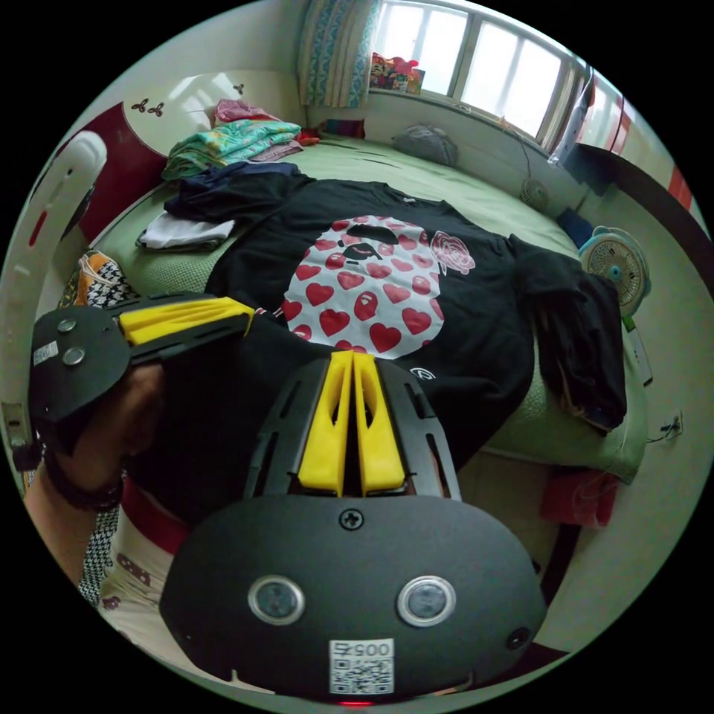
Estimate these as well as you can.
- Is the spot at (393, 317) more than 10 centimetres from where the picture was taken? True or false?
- true
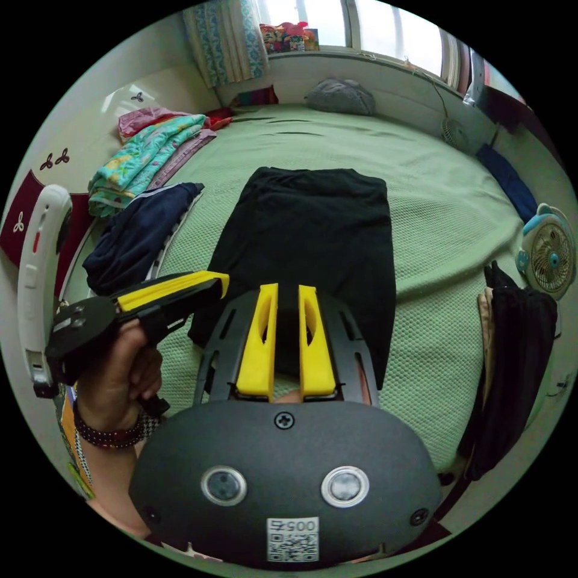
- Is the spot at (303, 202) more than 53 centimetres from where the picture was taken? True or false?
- false
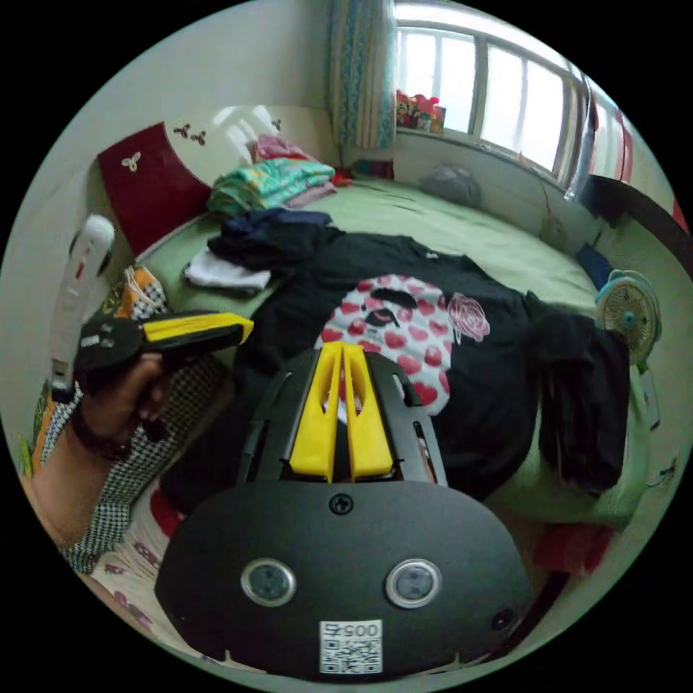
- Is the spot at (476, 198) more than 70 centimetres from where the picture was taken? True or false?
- true
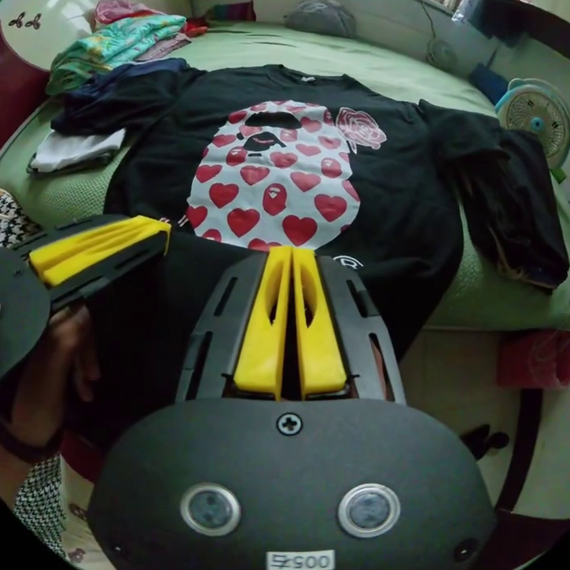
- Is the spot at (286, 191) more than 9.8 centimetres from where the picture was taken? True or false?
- true
